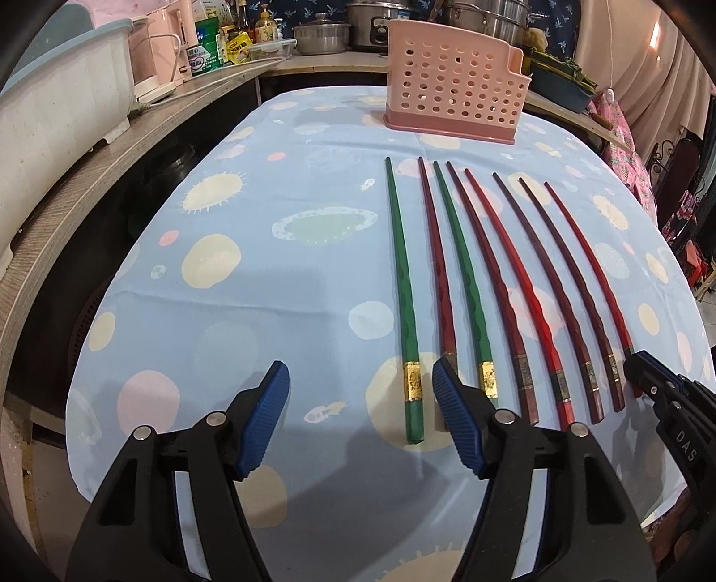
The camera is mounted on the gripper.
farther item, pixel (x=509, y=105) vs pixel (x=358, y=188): Pixel (x=509, y=105).
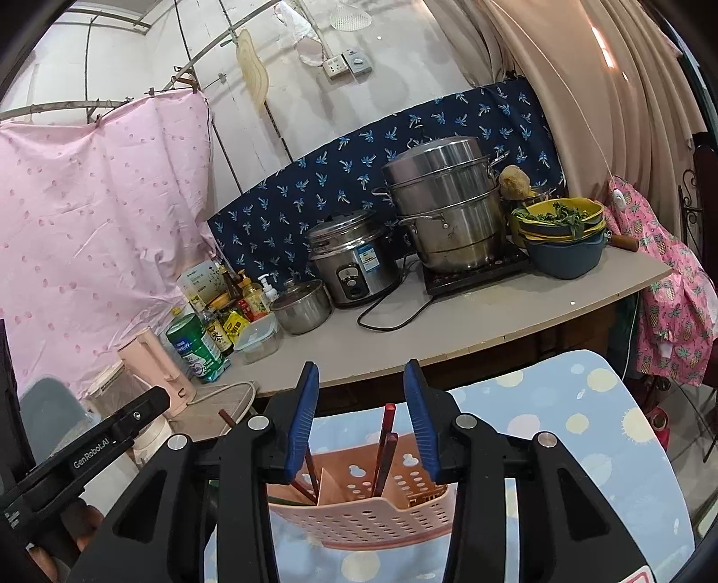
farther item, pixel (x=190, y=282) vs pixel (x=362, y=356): Pixel (x=190, y=282).
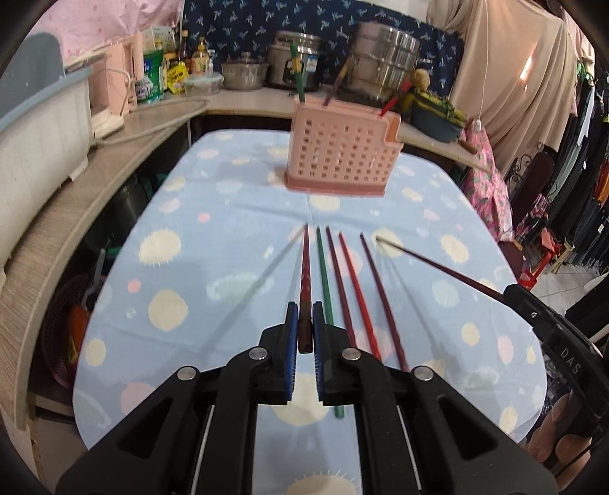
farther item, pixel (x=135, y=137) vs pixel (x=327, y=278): Pixel (x=135, y=137).
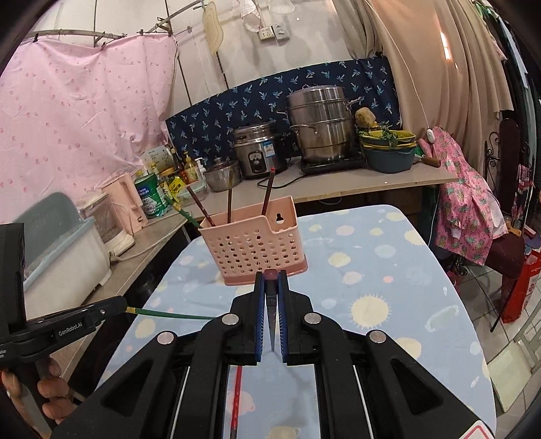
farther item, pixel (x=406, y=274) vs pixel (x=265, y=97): Pixel (x=265, y=97).
